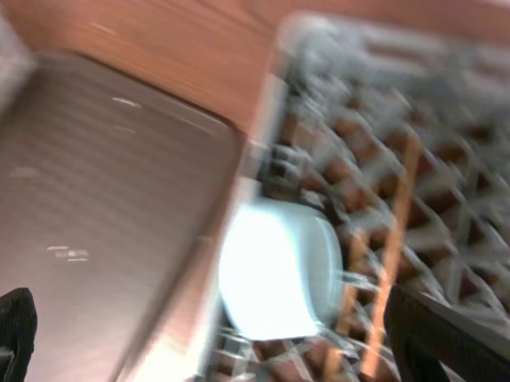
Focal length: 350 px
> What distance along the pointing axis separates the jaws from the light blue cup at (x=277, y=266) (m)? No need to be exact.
0.13 m
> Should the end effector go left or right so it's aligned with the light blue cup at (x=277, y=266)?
right
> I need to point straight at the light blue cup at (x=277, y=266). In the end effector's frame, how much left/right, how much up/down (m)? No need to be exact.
right: 0.05 m / down: 0.08 m
